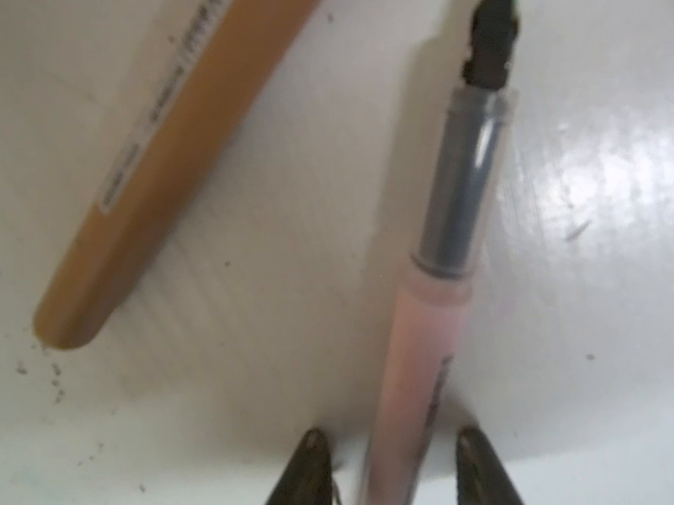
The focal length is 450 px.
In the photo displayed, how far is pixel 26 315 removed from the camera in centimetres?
9.3

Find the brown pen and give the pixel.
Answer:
[202, 102]

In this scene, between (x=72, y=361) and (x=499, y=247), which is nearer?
(x=499, y=247)

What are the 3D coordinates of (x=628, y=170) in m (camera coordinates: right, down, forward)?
(0.045, -0.012, 0.062)

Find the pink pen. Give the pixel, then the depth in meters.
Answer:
[421, 358], 0.076 meters

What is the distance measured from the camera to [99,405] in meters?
0.102

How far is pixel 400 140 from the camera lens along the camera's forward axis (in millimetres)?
65

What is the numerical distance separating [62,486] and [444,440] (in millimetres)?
88

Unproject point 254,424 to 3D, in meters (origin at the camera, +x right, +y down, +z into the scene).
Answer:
(-0.016, 0.033, 0.100)

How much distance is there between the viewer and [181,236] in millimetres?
80

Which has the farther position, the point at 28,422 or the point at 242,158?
the point at 28,422

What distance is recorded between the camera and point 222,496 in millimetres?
112

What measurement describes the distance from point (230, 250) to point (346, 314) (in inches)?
0.90

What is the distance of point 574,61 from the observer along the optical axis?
0.182ft

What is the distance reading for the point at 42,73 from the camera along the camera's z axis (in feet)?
0.228

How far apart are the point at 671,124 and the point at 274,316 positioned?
0.072 metres

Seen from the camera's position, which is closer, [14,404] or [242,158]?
[242,158]

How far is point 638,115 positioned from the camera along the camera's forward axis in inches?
2.27
